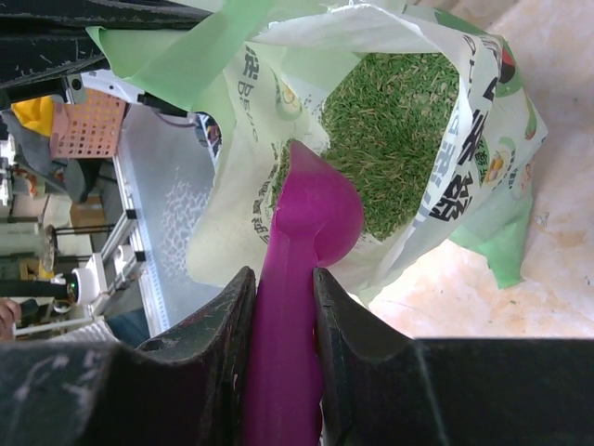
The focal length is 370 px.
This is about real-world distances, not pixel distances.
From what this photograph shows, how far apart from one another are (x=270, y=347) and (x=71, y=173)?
2.597 meters

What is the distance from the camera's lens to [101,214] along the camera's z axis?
3.540 m

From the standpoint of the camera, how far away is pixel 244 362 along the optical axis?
0.105m

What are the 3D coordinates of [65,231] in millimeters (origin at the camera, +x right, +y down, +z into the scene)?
(-1984, 49, 3089)

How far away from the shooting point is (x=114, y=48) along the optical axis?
0.475ft

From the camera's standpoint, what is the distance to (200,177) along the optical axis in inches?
27.64

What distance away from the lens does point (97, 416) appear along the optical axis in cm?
3.3

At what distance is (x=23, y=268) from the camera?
194.42 inches

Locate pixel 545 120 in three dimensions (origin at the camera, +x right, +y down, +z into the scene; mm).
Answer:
(204, -87, 295)

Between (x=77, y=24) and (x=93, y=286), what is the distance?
3.547 feet

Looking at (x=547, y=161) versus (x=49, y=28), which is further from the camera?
(x=547, y=161)

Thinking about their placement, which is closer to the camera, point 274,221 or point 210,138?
point 274,221

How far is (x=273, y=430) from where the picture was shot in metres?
0.089

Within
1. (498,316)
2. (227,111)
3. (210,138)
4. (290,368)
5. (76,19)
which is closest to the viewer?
(290,368)

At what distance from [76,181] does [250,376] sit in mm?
2527

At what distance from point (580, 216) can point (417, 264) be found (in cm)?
14.8

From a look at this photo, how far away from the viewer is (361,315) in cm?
9.4

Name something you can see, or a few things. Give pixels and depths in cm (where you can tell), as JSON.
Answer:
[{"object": "clean litter", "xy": [399, 139]}, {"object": "magenta scoop", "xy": [311, 223], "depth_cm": 17.3}, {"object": "pale green printed bag", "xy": [464, 186]}]
